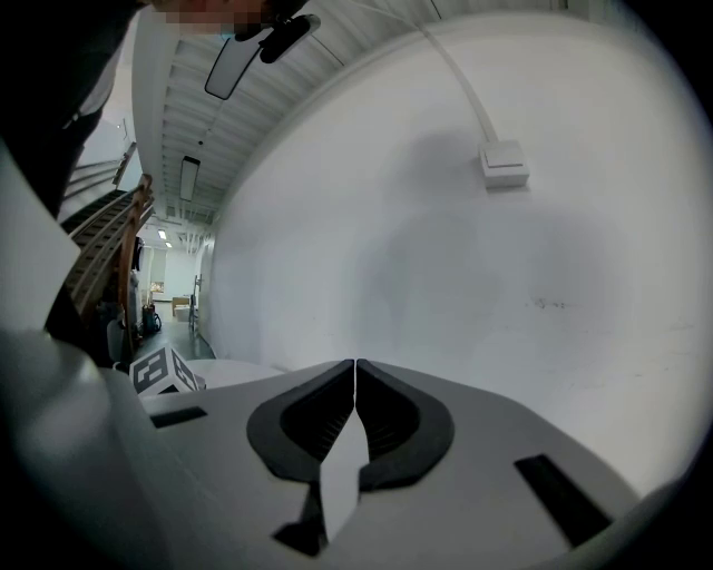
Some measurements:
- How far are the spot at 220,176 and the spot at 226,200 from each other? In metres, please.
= 0.55
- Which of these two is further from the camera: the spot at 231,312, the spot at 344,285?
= spot at 231,312
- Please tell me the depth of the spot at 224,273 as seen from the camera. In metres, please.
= 1.47
